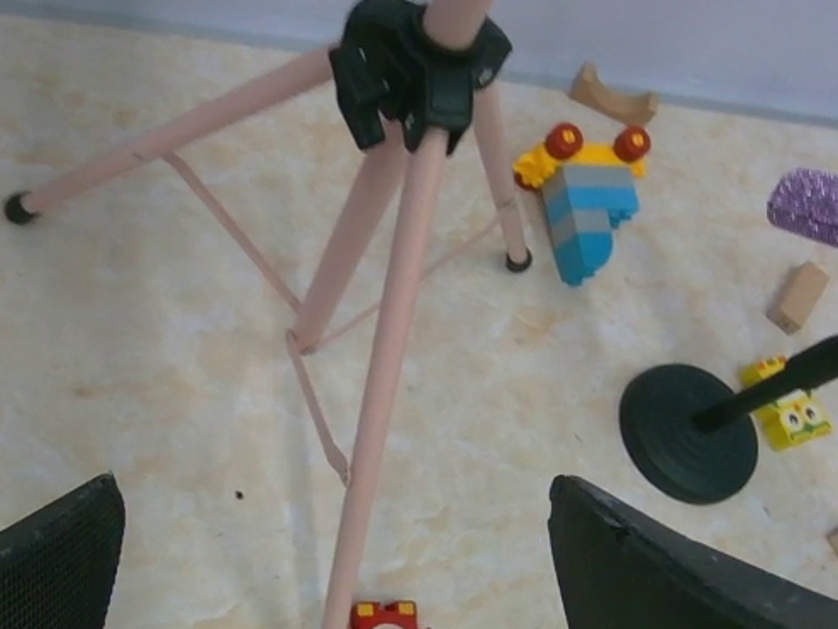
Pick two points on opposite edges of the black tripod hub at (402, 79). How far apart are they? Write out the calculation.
Real size ~ 5.0 cm
Endpoints: (331, 62), (473, 96)
Size in pixels = sqrt((473 - 331)**2 + (96 - 62)**2) = 146 px
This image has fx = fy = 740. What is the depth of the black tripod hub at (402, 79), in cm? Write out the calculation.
Depth = focal length * real size / size in pixels = 740 * 5.0 / 146 = 25.3 cm
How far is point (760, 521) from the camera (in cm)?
53.7
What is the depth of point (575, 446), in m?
0.52
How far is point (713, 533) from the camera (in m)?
0.52
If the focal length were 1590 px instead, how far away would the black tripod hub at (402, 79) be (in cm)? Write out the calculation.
Depth = focal length * real size / size in pixels = 1590 * 5.0 / 146 = 54.5 cm
